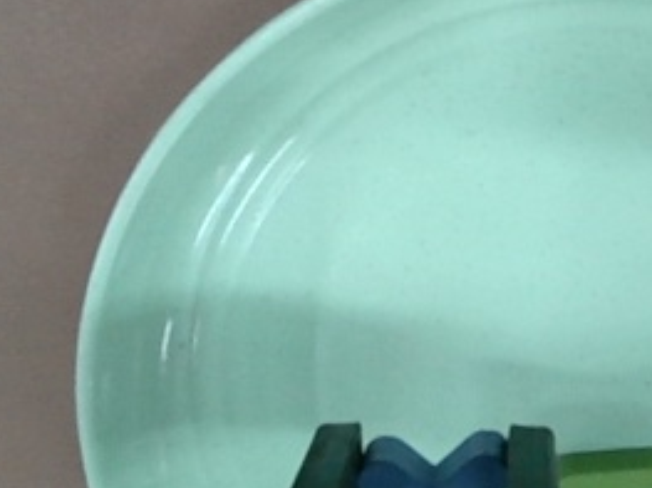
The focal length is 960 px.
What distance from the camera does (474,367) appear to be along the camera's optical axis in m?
0.20

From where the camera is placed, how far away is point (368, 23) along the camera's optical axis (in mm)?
170

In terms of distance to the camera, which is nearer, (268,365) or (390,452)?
(390,452)

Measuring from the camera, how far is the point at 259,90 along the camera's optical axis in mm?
177

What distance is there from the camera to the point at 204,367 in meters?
0.21

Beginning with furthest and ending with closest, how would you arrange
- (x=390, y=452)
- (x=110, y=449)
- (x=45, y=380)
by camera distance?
(x=45, y=380) → (x=110, y=449) → (x=390, y=452)

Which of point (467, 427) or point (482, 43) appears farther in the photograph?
point (467, 427)

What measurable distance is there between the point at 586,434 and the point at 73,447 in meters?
0.12

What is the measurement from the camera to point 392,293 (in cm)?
20.1

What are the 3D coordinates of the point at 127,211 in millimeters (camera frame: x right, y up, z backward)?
(-35, 6, -183)

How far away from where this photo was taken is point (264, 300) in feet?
0.68

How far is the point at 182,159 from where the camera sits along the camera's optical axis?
0.593 feet

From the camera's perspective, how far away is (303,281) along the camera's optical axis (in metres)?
0.20

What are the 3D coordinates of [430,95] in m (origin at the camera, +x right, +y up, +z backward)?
(0.020, 0.029, -0.183)

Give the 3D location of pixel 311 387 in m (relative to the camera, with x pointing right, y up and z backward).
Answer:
(-0.002, -0.030, -0.213)

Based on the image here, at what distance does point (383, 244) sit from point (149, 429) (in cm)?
6.2

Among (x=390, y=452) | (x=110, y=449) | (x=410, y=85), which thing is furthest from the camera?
(x=110, y=449)

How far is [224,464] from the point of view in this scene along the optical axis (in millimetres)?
220

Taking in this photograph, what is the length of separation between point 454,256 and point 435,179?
0.65 inches

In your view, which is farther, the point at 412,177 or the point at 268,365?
the point at 268,365

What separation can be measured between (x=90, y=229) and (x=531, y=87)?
0.331 feet

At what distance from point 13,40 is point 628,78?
0.13 m

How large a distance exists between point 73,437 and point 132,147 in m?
0.07
